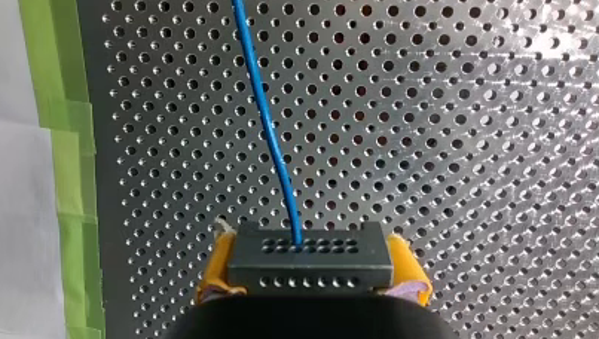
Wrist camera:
From where this photo was taken, how far away is the surface at (x=101, y=183)?

416 mm, roughly.

Can you measure the surface at (x=571, y=254) to the surface at (x=127, y=257)?

It's about 404 mm.

What's the z-distance of the surface at (x=384, y=33) from the camera?

I'd say 350 mm.

Is the gap between the camera and the surface at (x=460, y=302) smaller than 200 mm?

no

How far away from the viewer does the surface at (x=571, y=254) sit?

It's roughly 380 mm from the lens.

From the camera's viewpoint, is the surface at (x=416, y=167) closer in than the surface at (x=127, y=257)?

yes

Please verify whether the lens is less than 780 mm from the surface at (x=46, y=48).

yes

